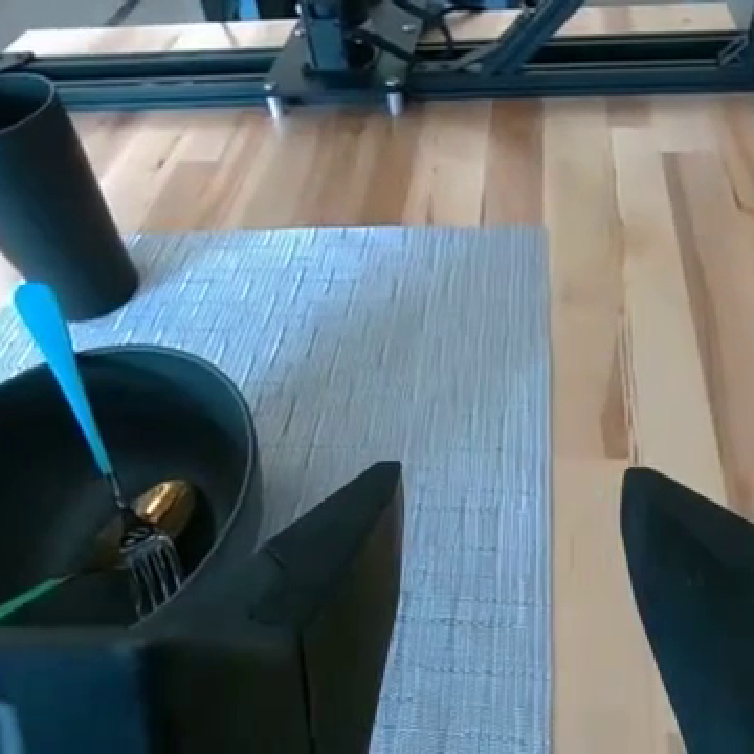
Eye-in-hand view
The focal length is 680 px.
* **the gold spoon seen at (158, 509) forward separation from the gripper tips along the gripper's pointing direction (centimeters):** 17.3
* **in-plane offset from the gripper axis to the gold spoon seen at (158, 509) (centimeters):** left: 15.0, down: 10.4
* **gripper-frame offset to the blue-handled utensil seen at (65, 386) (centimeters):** left: 18.8, down: 4.8, forward: 18.5
